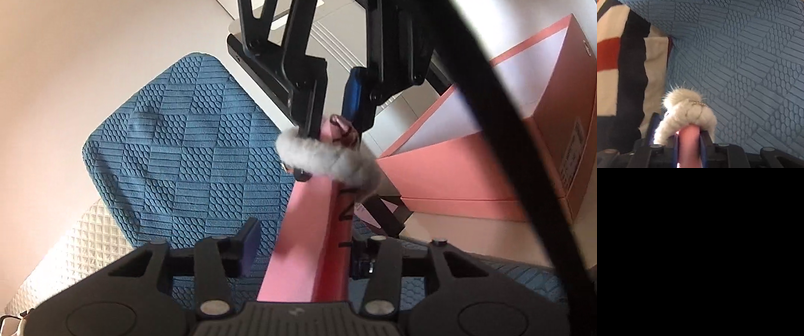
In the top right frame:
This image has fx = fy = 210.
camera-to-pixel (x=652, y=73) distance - 20 in
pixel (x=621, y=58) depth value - 18 in
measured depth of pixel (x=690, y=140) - 5 in
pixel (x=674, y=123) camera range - 5 in
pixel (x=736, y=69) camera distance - 16 in
